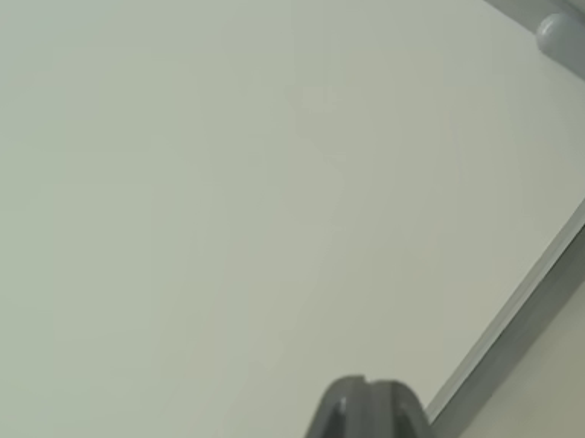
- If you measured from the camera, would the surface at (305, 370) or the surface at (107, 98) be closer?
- The surface at (107, 98).
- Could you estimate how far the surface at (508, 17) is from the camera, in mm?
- Approximately 760 mm.
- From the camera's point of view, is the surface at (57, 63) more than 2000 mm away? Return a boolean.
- False
